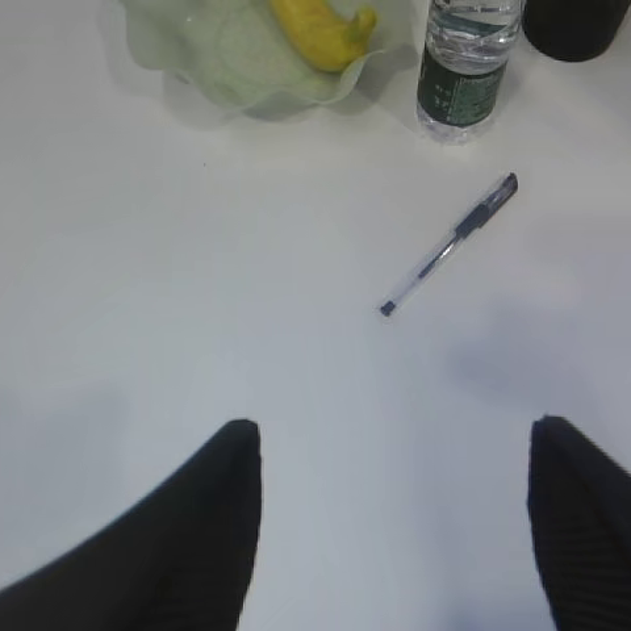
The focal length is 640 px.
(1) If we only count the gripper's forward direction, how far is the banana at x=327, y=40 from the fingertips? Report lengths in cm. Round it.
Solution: 41
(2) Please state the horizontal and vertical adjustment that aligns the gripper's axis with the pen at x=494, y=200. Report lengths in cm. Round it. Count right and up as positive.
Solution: 8, -4
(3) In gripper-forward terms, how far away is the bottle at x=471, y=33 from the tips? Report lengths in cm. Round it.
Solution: 34
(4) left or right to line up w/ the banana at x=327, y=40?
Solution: left
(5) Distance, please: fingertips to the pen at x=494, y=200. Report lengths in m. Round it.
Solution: 0.38
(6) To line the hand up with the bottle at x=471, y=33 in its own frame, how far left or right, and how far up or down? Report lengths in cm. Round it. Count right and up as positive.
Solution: 5, 8
